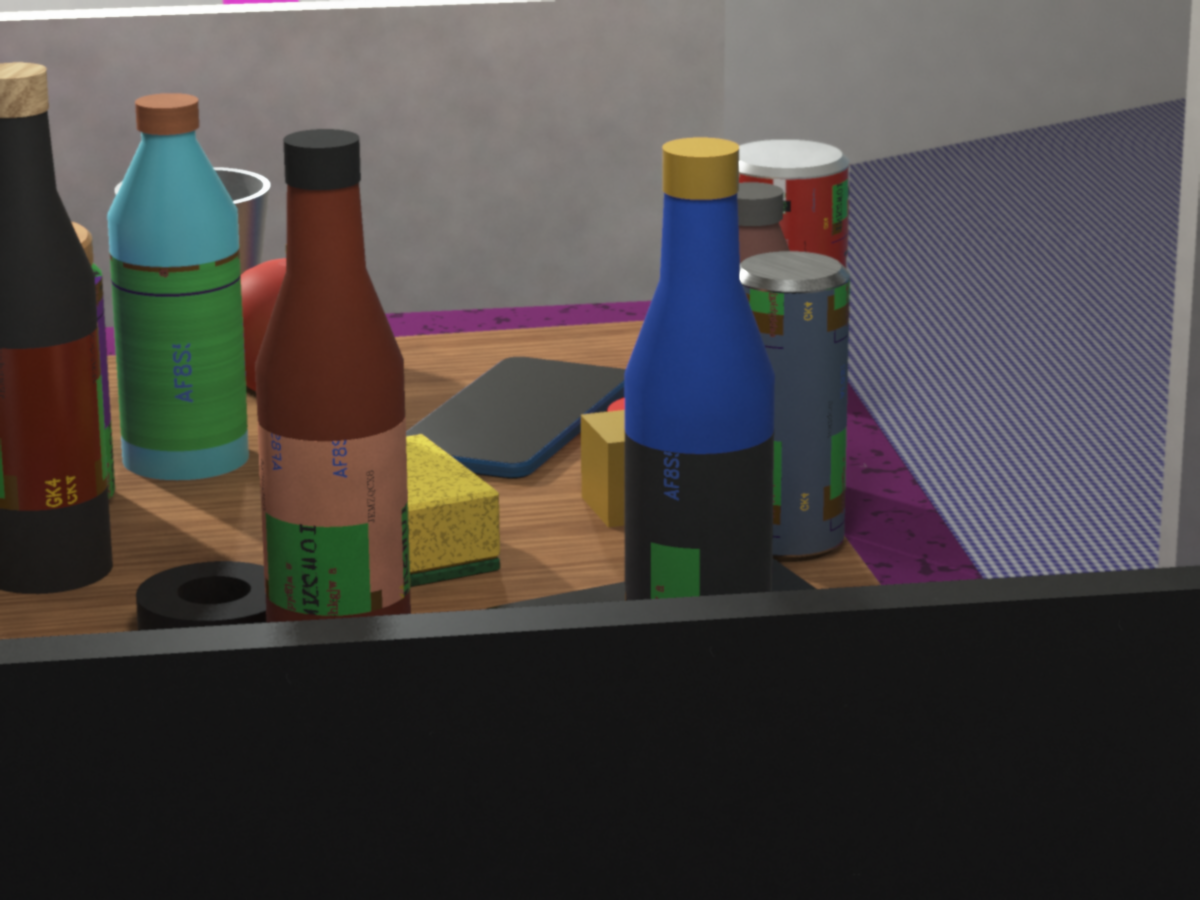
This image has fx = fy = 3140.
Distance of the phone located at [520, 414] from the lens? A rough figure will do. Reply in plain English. Its depth is about 5 feet.
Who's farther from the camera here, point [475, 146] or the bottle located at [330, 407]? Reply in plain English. Point [475, 146], I'd say.
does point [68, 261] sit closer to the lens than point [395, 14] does yes
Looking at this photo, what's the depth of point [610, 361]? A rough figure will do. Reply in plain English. Roughly 6 feet.
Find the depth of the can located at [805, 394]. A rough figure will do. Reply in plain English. Somewhere near 5 feet.
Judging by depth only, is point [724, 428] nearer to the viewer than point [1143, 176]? yes
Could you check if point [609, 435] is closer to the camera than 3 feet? no
